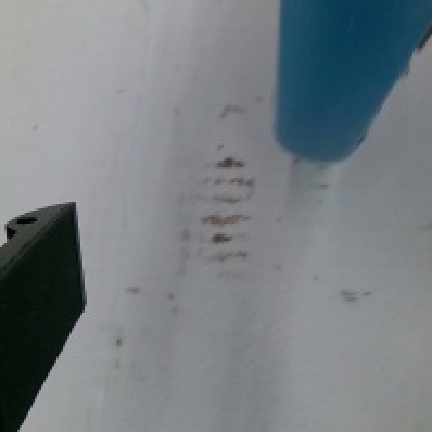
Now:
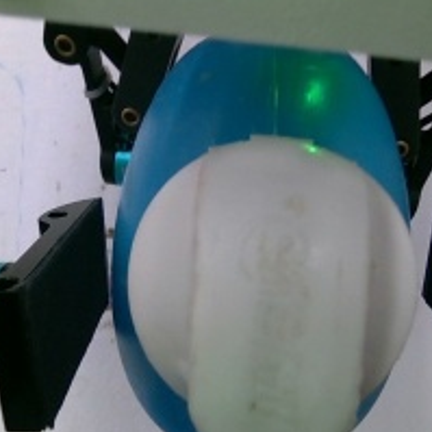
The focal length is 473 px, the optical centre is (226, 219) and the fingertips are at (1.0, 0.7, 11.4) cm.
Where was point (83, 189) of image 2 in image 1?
[201, 116]
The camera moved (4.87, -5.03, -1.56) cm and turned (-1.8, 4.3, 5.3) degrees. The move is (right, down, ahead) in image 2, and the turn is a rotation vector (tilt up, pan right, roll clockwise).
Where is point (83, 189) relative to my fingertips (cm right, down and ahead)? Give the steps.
Match in image 1: (201, 116)
Lens distortion: small
Corrected for the turn = (201, 116) rotated by (1.8, -4.3, -5.3) degrees = (155, 104)
Parallax in y = 104 - 189 = -85 px
Pixels from centre = 104 - 219 = -115 px
Depth = (focal length * move down - pixels from centre * move ahead) / parallax = (473 * (-5.03) - (-115) * (-1.56)) / (-85) = (-2379.19 - 179.4) / (-85) = -2558.59 / (-85) = 30.1 cm
Right of the camera = (x - centre x) * depth / focal length = (83 - 226) * 30.1 / 473 = -9.1 cm
Down from the camera = (y - centre y) * depth / focal length = (189 - 219) * 30.1 / 473 = -1.9 cm
From the fingertips = (right, down, depth) - fingertips = (-9.1, -1.9, 30.1) - (1.0, 0.7, 11.4) = (-10.1, -2.6, 18.7) cm
Would closing now pinch that exact spot? no
